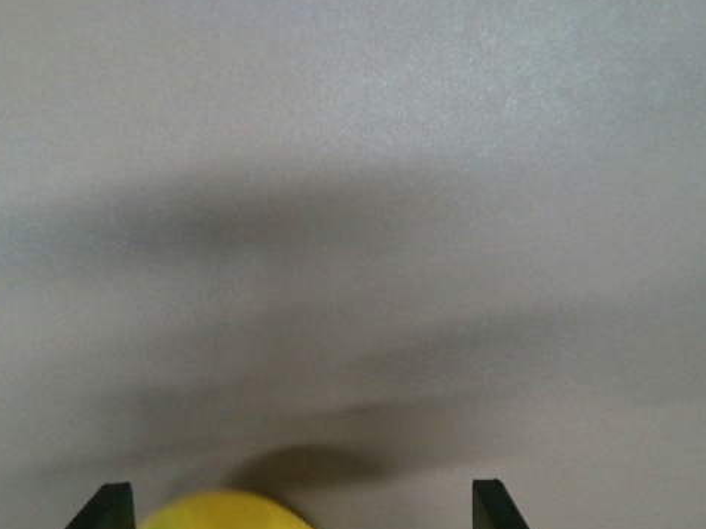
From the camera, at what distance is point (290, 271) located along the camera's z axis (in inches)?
7.32

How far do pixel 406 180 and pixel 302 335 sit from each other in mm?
60

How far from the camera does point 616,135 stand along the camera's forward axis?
176 millimetres

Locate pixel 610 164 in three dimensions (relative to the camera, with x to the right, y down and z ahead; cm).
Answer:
(7.9, -3.1, 17.8)

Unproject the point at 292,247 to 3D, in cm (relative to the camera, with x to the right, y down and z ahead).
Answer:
(-2.0, -0.5, 18.5)

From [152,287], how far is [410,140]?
9.6cm

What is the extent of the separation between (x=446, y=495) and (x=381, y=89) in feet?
0.450

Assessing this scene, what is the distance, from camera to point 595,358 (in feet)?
0.619

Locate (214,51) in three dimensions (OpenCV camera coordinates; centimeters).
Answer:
(-4.2, -6.4, 17.4)

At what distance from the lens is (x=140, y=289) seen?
187 mm

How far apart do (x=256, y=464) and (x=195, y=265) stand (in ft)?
0.236

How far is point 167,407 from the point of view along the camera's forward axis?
19.4cm

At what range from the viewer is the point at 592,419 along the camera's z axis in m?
0.193

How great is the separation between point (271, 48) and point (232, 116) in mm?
23

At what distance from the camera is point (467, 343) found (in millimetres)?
189

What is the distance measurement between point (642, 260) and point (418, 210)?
73 mm

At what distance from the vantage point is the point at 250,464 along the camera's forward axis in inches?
7.74

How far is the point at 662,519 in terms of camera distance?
19.9 cm
